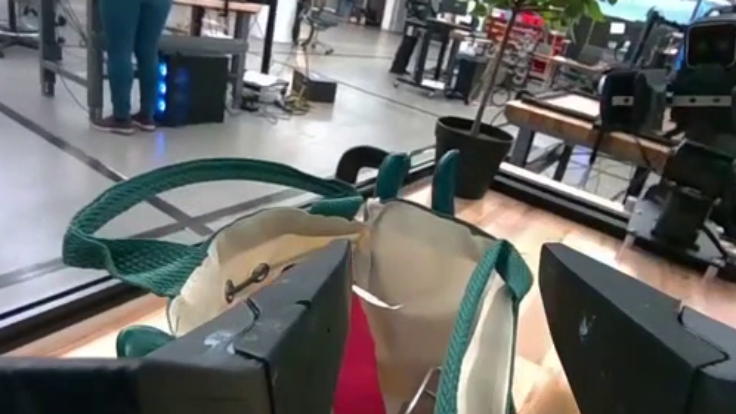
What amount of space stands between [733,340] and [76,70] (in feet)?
13.267

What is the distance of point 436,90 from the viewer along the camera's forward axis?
589.7 centimetres

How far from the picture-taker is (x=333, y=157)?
11.674 ft

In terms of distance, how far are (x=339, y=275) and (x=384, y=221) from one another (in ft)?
0.607

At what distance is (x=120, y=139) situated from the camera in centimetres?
305.9

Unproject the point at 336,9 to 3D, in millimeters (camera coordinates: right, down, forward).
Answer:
(-375, -2367, 5693)

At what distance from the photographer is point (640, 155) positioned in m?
1.612

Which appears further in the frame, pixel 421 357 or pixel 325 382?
pixel 421 357

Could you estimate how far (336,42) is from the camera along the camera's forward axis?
19.180ft

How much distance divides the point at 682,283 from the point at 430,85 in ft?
18.354

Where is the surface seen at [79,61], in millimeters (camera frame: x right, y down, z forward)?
(-2060, -1045, 3523)

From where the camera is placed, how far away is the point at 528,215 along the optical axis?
0.701 m

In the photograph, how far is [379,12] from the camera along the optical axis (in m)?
5.769

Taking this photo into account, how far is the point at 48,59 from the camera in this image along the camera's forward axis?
11.140 feet

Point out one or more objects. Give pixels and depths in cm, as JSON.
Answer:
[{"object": "bag", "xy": [401, 266], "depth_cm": 27.7}]

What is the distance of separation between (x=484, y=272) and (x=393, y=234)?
86mm

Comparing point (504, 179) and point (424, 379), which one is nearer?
point (424, 379)

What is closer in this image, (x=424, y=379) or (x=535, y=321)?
(x=424, y=379)
